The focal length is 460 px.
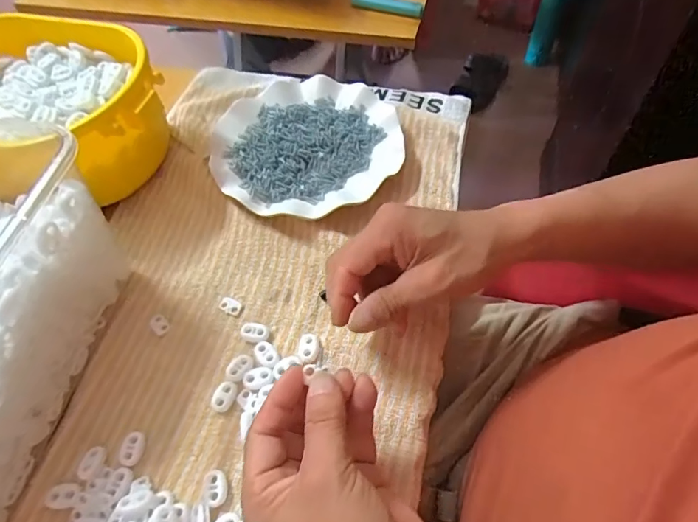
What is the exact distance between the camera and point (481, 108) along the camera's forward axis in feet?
4.686

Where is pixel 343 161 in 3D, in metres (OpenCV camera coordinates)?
(-0.005, -0.096, 0.444)

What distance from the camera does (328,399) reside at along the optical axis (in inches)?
9.76

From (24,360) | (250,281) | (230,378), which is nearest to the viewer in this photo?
(24,360)

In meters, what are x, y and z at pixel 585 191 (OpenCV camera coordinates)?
(0.168, -0.049, 0.327)

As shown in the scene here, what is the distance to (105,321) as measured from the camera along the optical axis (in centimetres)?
36.5

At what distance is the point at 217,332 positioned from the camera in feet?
1.201

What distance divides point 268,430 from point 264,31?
55.1 centimetres

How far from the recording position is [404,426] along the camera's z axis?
319 mm

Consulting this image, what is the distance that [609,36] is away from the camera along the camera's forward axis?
818 mm

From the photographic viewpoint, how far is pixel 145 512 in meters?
0.292

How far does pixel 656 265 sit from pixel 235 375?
1.103 ft

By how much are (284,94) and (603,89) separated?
2.300 feet

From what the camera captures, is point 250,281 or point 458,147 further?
point 458,147

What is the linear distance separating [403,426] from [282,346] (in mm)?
110

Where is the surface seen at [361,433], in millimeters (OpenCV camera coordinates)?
(7, 102, 268)

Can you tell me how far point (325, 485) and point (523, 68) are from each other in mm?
1399

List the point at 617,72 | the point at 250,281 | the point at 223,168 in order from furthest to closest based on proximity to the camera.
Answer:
1. the point at 617,72
2. the point at 223,168
3. the point at 250,281

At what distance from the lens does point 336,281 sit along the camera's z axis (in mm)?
299

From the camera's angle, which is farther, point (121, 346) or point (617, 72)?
point (617, 72)

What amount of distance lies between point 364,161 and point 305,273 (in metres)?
0.129

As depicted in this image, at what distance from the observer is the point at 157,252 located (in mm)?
416
